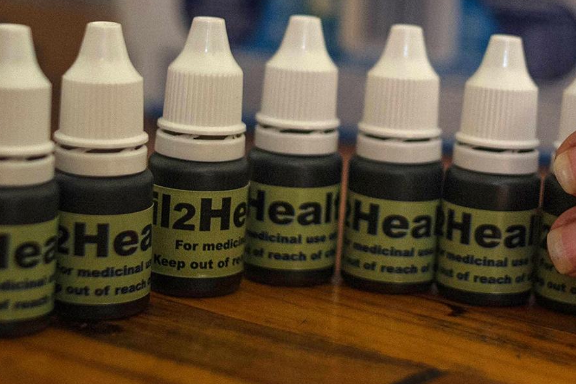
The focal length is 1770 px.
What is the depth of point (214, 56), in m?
0.373
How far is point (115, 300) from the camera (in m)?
0.350
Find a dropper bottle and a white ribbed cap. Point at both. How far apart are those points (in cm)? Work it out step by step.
Dropper bottle: pixel (2, 197), depth ≈ 33.2 cm
White ribbed cap: pixel (6, 115), depth ≈ 33.4 cm
Offset in the image plane ≈ 1.5 cm
Depth offset = 33.4 − 33.2 = 0.2 cm
Distance = √(offset in the image plane² + depth offset²) = √(1.5² + 0.2²) = 1.5 cm
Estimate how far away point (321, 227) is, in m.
0.382
